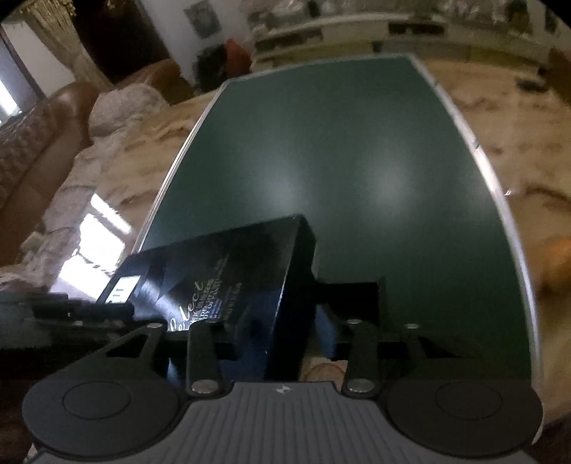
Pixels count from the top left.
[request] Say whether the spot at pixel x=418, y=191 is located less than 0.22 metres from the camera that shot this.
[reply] no
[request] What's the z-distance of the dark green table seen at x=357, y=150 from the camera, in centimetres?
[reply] Maybe 37.6 centimetres.
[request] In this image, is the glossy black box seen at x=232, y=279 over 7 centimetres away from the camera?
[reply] yes
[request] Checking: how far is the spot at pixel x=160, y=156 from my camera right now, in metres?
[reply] The spot at pixel x=160, y=156 sits about 0.576 metres away.
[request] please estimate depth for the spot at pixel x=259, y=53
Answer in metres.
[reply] I'd say 1.572 metres.
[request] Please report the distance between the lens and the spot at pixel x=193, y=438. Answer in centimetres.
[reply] I'd say 3.8 centimetres.
